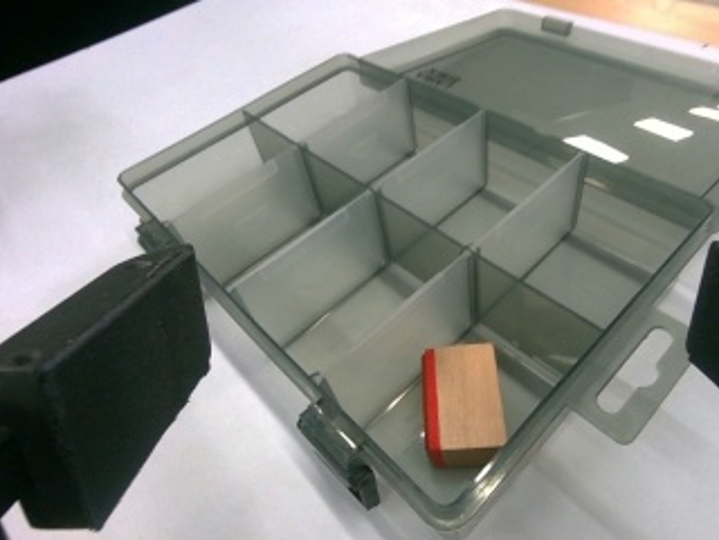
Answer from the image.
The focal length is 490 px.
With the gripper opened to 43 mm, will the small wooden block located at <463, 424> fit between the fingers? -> yes
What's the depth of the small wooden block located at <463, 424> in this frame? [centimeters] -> roughly 14.5 cm
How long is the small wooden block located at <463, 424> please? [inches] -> roughly 1.4 in
